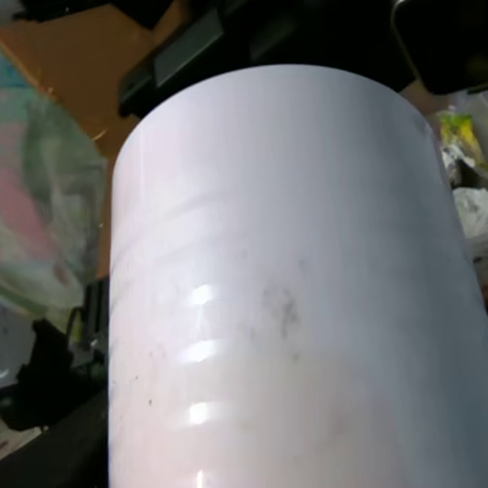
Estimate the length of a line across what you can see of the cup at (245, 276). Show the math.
Physical span ≈ 7.4 cm
Edge pixels: (111, 276), (475, 276)
Span in the image = 475 - 111 = 364 px
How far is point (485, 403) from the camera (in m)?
0.073
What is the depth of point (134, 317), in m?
0.079
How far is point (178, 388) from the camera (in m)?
0.068
